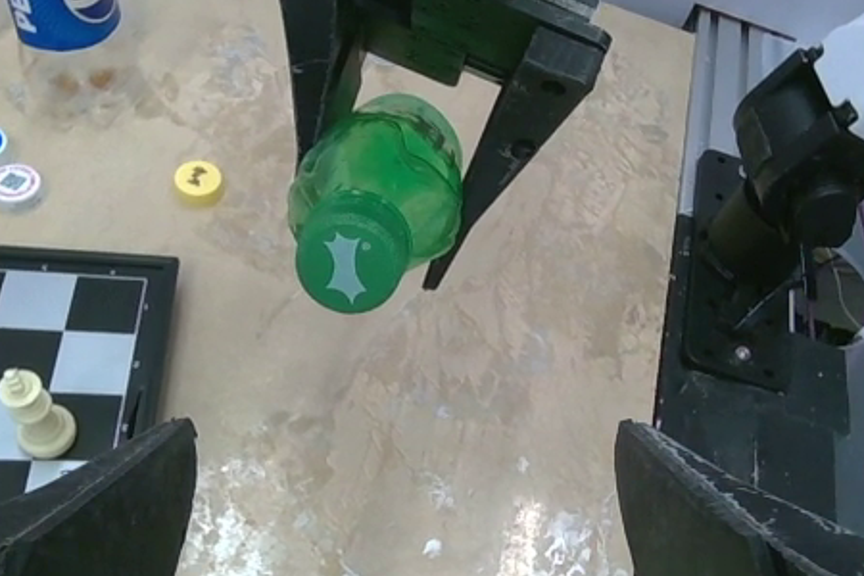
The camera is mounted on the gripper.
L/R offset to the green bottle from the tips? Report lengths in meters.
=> left 0.011
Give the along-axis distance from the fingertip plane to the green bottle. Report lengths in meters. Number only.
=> 0.084
